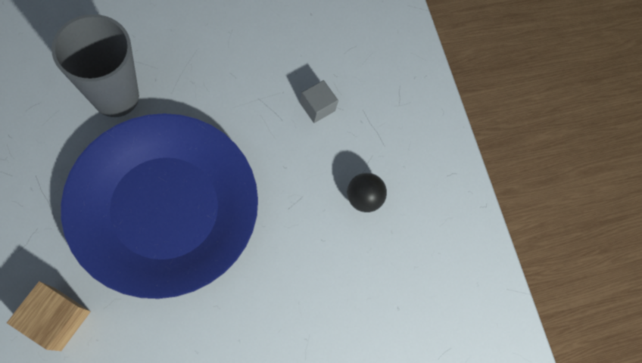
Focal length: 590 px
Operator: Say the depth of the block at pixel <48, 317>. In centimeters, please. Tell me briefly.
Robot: Close to 49.6cm.
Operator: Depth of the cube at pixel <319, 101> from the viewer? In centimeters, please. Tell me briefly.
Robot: It's about 60.0cm away.
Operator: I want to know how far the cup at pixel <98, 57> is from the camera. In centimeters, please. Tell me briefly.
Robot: Looks like 57.3cm.
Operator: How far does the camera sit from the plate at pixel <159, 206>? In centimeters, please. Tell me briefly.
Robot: 57.3cm.
